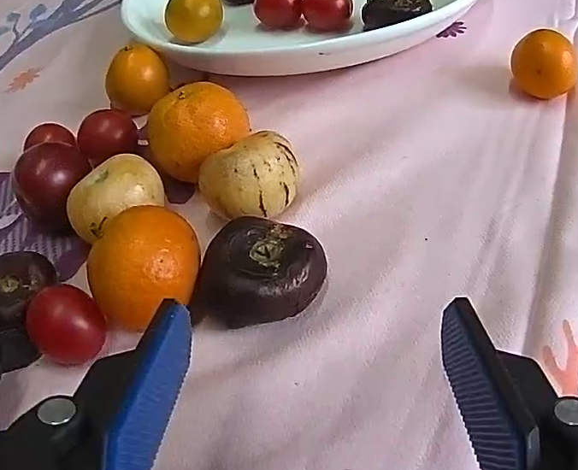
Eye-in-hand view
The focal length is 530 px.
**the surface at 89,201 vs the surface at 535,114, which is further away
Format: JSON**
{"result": "surface at 535,114"}

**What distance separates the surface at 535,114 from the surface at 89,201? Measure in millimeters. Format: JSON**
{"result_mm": 212}

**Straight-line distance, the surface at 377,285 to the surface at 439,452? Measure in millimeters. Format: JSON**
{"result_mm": 68}

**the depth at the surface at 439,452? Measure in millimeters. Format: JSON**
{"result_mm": 146}

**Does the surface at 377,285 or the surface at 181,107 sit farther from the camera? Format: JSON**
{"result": "surface at 181,107"}

